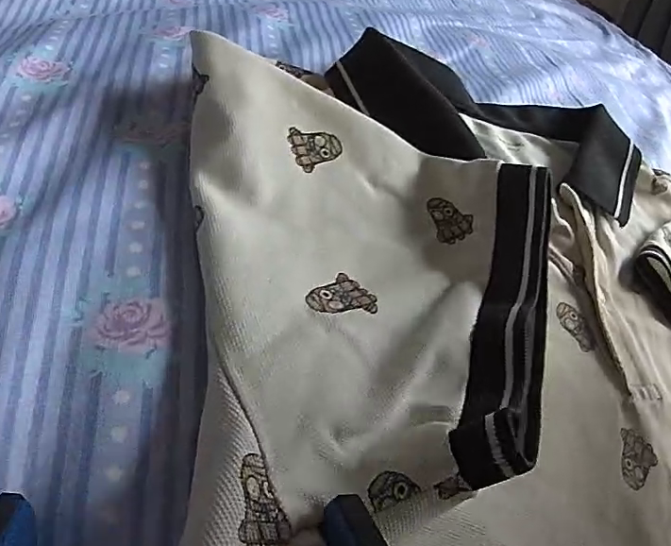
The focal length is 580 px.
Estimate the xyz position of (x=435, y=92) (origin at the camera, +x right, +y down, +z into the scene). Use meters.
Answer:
(0.045, -0.076, 0.236)

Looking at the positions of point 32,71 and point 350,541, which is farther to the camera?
point 32,71

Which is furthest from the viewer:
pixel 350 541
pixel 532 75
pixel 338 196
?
pixel 532 75

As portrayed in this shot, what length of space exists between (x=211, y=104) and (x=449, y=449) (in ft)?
0.44

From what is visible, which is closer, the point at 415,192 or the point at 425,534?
the point at 425,534

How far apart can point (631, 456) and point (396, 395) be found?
0.09 meters

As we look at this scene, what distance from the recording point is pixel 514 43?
42.6 centimetres

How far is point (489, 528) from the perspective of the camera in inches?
5.17

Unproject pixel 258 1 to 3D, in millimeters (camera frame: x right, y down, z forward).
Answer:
(-40, -179, 351)

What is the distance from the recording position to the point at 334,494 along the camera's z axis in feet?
0.40

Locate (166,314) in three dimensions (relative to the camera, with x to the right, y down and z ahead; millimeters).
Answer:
(-43, 10, 144)

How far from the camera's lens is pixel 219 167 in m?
0.18

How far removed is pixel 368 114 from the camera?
0.772 feet

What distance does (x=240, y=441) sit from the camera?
0.394 ft

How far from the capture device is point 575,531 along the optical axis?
13.9 centimetres

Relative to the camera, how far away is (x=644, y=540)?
144mm

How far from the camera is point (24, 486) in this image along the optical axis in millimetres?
102

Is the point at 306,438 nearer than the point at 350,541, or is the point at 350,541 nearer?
the point at 350,541

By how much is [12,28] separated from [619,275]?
0.30 m

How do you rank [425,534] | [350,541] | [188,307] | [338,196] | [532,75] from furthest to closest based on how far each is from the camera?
[532,75] > [338,196] > [188,307] > [425,534] > [350,541]

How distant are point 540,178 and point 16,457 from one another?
17.9 cm

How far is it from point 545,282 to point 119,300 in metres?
0.12

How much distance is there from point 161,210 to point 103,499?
3.69 inches
